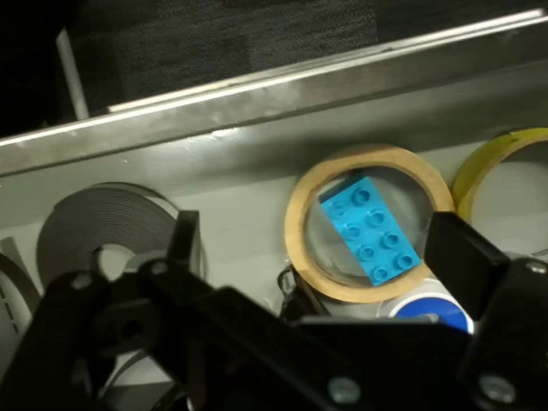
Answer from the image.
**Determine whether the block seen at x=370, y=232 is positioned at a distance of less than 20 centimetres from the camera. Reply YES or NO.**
NO.

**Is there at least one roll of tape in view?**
Yes, there are rolls of tape in view.

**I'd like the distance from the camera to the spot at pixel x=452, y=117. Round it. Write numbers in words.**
Twenty-seven centimetres.

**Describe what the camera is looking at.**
The camera looks down into a grey drawer or tray holding several rolls of tape and a toy building brick. The brick lies within the ring of a tan roll, with a dark coiled roll to the left and a yellow roll to the right. Black gripper parts cover much of the bottom of the view, and a dark floor shows beyond the metal edge at the top.

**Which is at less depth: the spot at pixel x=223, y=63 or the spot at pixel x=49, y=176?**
The spot at pixel x=49, y=176.

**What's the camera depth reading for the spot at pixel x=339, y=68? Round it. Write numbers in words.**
Twenty-one centimetres.

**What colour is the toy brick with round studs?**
The toy brick is bright blue.

